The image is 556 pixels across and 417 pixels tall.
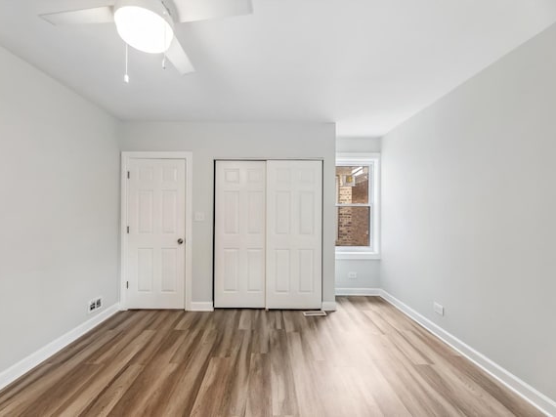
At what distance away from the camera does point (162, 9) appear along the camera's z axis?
126cm

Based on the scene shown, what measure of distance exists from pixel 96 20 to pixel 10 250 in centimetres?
182

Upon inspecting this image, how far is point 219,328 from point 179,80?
2577 millimetres

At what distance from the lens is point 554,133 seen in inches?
70.8

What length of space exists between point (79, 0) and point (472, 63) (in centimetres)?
277

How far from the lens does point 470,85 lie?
2477mm

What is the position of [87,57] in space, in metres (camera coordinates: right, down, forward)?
(-1.49, -1.18, 2.08)

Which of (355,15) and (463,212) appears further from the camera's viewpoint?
(463,212)

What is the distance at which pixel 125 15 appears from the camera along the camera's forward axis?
126 cm

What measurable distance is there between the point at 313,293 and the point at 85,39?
3.44m

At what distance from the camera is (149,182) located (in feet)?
11.7

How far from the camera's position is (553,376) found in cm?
177

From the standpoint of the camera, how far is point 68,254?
2626 mm

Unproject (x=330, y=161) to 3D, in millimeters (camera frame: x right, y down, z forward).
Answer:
(701, -627, 3664)

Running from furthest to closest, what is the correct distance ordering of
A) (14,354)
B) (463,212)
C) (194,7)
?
(463,212) > (14,354) > (194,7)

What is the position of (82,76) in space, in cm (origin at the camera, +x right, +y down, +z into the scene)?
(-175, -118, 238)

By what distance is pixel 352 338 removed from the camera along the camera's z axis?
2.84 metres

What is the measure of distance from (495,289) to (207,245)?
9.86 ft

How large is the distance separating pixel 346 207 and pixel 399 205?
2.87ft

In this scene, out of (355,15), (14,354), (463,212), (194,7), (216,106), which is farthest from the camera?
(216,106)

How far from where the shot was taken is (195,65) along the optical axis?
2.21m

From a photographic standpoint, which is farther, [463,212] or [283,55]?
[463,212]
